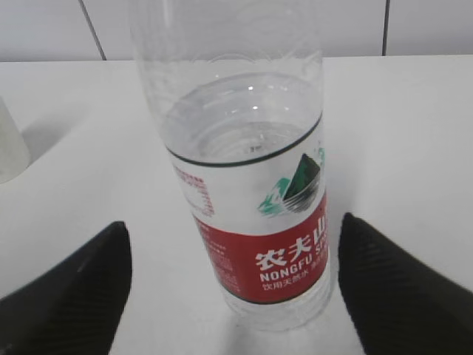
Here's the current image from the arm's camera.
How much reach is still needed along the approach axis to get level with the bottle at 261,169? approximately 0.5 inches
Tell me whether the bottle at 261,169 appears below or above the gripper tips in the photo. above
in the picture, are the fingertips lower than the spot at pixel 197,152 yes
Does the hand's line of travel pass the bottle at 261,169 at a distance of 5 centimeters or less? yes
